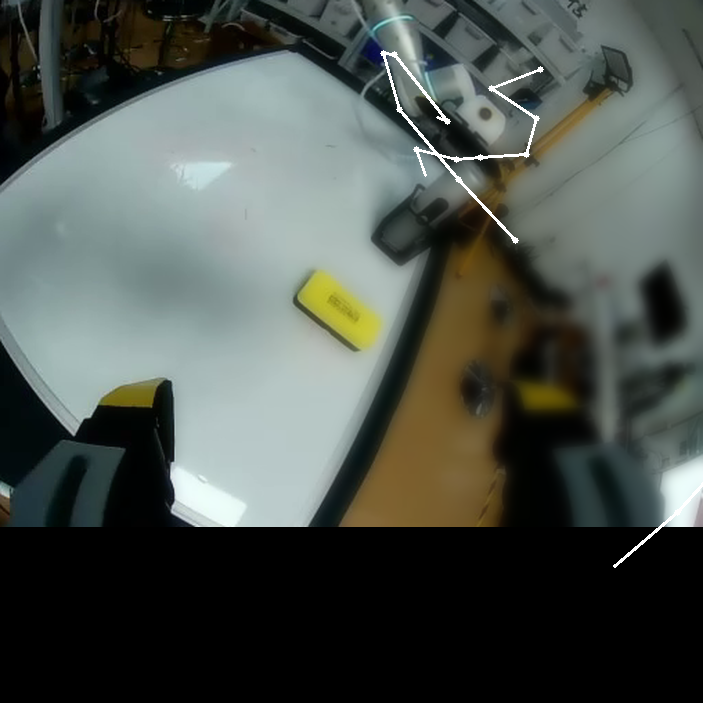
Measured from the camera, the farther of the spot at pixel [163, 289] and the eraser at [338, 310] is the eraser at [338, 310].
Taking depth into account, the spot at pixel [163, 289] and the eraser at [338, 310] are 20 cm apart.
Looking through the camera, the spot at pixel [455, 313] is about 176 cm away.
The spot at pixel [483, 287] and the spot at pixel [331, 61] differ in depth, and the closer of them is the spot at pixel [331, 61].
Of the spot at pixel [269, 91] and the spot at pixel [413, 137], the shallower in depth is the spot at pixel [269, 91].
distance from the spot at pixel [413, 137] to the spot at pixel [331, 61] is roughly 34 cm
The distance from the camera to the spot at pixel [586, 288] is 192 cm.
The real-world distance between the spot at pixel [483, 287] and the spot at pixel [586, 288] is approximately 104 cm.
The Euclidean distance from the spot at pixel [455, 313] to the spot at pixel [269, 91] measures 164 cm.
